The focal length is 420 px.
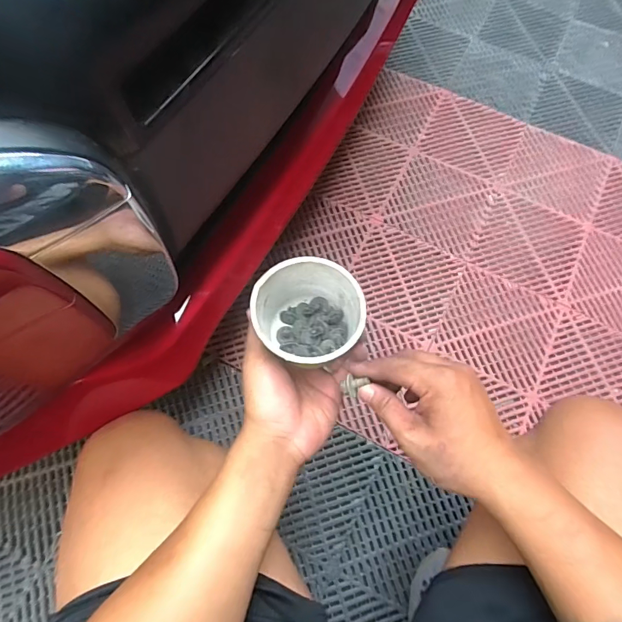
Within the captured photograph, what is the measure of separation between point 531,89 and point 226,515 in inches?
44.44

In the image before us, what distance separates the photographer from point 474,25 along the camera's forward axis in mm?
1080

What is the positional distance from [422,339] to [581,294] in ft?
1.099

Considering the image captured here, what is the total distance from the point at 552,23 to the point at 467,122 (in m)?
0.440

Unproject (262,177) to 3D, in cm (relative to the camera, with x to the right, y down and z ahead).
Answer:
(-6.4, -17.8, 55.8)

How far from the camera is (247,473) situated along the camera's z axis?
342mm

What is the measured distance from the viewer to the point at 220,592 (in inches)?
11.96

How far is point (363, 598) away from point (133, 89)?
72.0cm

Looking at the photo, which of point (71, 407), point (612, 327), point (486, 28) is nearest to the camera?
point (71, 407)

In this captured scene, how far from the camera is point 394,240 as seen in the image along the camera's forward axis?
0.848 m

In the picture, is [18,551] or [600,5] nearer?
[18,551]

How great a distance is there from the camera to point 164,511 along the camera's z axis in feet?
1.293

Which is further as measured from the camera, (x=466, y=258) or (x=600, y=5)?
(x=600, y=5)

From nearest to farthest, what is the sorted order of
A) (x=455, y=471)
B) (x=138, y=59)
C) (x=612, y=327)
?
(x=138, y=59) → (x=455, y=471) → (x=612, y=327)

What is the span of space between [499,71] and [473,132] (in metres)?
0.219

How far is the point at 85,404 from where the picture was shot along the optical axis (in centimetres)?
53.4

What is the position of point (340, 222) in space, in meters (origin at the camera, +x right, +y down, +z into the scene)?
(0.061, -0.181, 0.857)

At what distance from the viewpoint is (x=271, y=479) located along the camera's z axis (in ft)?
1.131

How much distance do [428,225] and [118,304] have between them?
628 millimetres

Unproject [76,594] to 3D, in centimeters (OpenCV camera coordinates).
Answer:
(-20.4, 24.6, 36.4)

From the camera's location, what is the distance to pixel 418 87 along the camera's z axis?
3.258ft

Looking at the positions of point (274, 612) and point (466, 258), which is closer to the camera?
point (274, 612)

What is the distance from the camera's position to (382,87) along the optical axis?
987 mm
